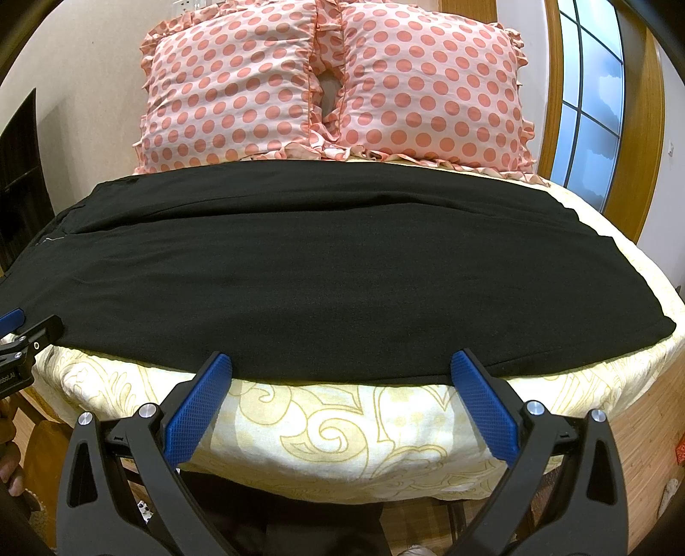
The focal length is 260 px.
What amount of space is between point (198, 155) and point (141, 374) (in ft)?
1.570

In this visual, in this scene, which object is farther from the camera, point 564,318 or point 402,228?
point 402,228

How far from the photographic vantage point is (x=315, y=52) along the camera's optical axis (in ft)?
1.277

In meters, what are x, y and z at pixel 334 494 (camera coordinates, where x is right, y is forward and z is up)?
(-0.003, 0.085, -0.093)

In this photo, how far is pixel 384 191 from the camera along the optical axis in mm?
243

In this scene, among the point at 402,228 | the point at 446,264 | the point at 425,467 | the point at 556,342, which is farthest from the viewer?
the point at 402,228

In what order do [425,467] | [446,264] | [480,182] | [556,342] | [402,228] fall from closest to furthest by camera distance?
[425,467] → [556,342] → [446,264] → [402,228] → [480,182]

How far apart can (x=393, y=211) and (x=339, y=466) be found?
7.69 inches

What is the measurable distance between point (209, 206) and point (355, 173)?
0.564ft

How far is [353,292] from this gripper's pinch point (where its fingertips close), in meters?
0.033

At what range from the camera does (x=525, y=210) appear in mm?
253

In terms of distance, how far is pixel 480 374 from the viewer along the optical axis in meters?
0.084

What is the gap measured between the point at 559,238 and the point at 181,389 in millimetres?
324

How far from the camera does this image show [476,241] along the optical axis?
0.618 feet

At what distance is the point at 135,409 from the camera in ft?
0.274

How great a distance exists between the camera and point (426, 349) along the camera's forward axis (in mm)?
114

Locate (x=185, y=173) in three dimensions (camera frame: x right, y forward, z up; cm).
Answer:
(-26.7, 37.2, 18.0)

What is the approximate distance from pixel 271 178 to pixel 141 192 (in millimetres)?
231

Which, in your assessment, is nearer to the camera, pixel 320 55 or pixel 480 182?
pixel 480 182

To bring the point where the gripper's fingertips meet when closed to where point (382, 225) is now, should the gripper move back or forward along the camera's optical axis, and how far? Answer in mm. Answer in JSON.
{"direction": "forward", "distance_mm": 76}

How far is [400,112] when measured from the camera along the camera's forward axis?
38.2 cm

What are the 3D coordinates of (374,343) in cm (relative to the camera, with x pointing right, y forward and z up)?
(1.5, 11.7, -3.0)

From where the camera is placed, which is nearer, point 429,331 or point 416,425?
point 416,425

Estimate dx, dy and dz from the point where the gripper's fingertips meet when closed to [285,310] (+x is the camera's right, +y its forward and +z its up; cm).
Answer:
(-2.9, 0.1, 2.0)

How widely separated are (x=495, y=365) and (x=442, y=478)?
0.058m

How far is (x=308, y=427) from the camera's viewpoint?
89mm

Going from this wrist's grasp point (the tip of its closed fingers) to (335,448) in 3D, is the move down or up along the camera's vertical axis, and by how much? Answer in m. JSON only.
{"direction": "down", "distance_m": 0.027}
